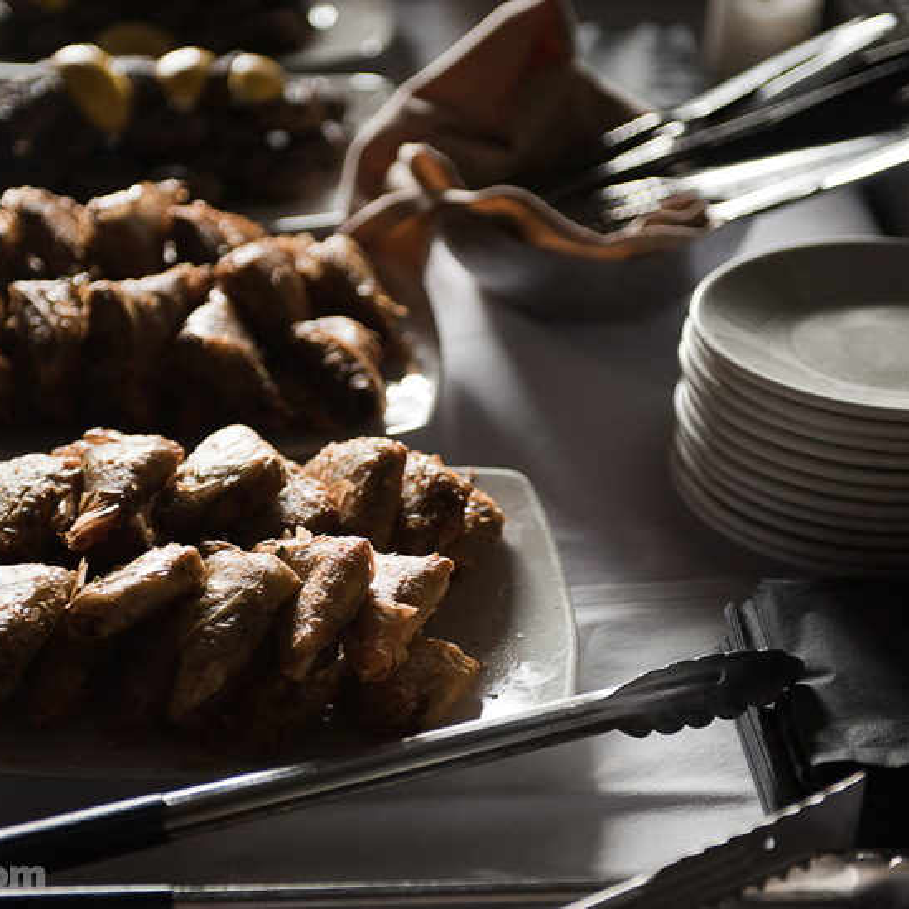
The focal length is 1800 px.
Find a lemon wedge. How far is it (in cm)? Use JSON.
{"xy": [96, 86], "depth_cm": 105.0}
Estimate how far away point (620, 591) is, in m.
0.801
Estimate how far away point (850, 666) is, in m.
0.706
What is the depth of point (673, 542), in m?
0.826
